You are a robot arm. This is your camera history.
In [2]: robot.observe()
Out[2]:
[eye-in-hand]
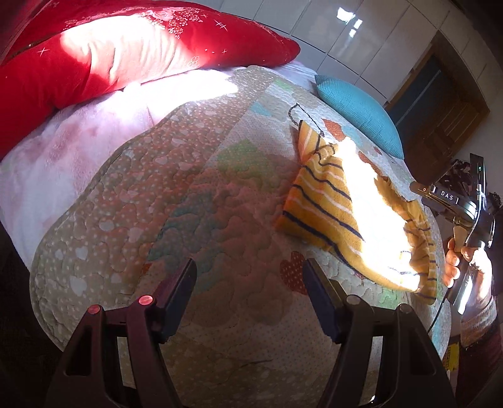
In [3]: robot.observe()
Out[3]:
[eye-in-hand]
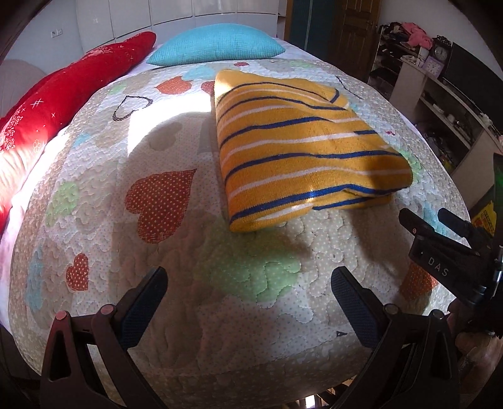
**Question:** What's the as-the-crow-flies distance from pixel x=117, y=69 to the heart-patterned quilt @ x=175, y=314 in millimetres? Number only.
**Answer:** 885

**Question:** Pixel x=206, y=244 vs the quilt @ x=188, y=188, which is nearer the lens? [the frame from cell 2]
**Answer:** pixel x=206, y=244

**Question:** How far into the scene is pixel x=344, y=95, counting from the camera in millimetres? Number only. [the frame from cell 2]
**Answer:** 521

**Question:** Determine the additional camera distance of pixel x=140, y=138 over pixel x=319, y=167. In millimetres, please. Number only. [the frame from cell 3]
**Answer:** 110

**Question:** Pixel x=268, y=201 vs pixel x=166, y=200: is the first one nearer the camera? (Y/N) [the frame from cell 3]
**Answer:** Y

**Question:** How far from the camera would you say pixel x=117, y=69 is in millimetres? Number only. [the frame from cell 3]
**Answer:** 486

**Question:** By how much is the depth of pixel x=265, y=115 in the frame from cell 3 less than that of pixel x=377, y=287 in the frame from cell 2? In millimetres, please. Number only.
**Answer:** 32

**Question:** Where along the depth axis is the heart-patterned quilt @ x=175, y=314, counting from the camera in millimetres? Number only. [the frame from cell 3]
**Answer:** 136

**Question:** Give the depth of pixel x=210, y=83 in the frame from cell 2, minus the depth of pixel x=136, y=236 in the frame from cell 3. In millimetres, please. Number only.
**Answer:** 171

